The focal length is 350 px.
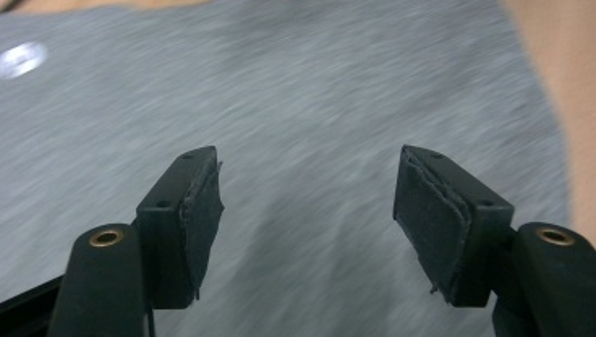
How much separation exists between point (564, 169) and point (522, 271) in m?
0.11

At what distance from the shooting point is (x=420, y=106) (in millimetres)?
162

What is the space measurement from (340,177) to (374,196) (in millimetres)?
16

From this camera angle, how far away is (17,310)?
0.06 m

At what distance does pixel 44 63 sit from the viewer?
17.2cm

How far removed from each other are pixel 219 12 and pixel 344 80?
7.9 centimetres

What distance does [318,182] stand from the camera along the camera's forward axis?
145mm

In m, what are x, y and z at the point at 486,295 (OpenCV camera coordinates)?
(0.042, 0.028, 0.078)

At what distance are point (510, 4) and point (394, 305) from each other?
0.17 m

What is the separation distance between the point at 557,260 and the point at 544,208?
91mm

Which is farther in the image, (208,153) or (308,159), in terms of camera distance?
(308,159)

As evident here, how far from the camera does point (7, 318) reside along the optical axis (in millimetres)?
60

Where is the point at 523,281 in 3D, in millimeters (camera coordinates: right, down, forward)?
(40, 20, 64)

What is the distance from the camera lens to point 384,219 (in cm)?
13.8

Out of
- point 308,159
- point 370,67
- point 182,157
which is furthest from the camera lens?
point 370,67

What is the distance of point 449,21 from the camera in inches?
7.35

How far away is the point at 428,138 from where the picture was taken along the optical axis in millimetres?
155

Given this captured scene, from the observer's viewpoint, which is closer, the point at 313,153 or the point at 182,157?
the point at 182,157

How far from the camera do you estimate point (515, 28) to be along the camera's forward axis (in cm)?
18.3

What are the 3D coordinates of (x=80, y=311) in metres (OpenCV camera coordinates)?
(-0.032, 0.021, 0.050)

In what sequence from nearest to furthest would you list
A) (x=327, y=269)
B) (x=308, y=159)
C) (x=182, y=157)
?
(x=182, y=157) → (x=327, y=269) → (x=308, y=159)

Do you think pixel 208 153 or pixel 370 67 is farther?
pixel 370 67

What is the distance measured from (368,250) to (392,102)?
70mm
